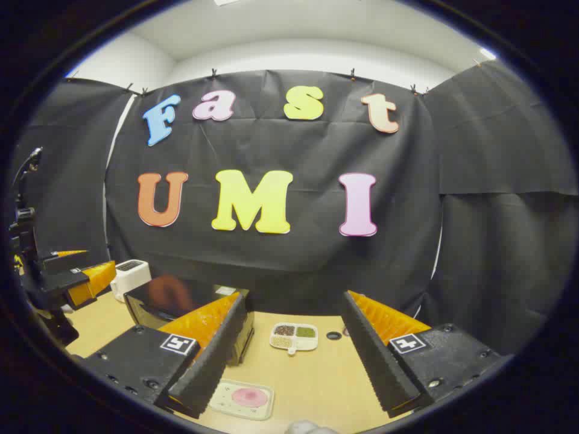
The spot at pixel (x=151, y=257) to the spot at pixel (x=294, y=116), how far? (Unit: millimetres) Looks like 1105 mm.
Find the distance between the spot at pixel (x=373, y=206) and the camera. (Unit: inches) Its depth is about 29.3 in.
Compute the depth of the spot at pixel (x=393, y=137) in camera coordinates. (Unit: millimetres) It's 745 mm away.
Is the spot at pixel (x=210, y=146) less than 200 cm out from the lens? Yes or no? Yes.
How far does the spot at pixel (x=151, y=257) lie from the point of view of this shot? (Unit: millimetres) The camera is 809 mm from the spot at pixel (x=151, y=257).
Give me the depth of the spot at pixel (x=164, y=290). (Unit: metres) 0.454 m or so.
